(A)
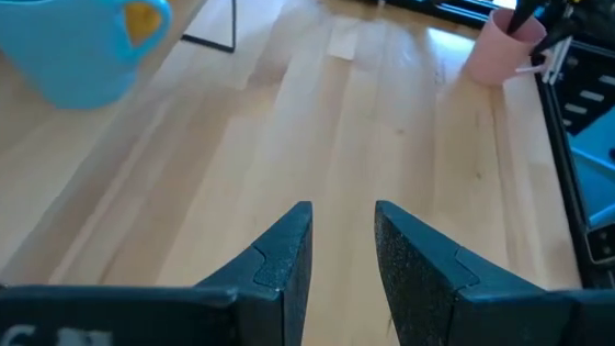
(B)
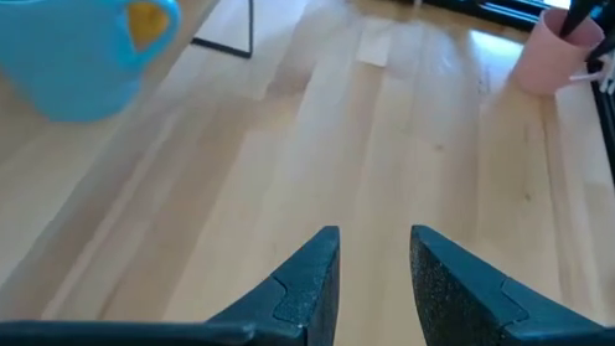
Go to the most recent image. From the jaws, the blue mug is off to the left as seen in the photo.
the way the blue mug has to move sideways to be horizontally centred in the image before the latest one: right.
